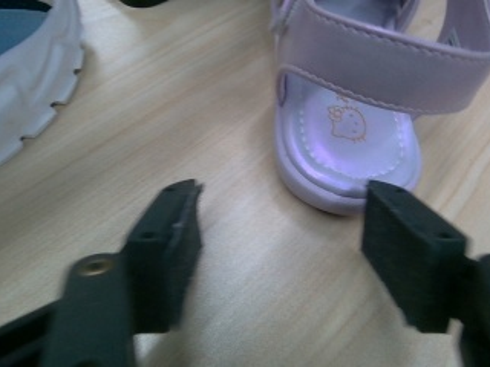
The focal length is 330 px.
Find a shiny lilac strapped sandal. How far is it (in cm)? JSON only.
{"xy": [365, 77], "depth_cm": 8.1}
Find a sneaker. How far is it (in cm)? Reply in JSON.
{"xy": [5, 51], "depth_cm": 11.0}
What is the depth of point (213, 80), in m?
0.152
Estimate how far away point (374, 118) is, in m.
0.122
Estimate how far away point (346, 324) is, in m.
0.102
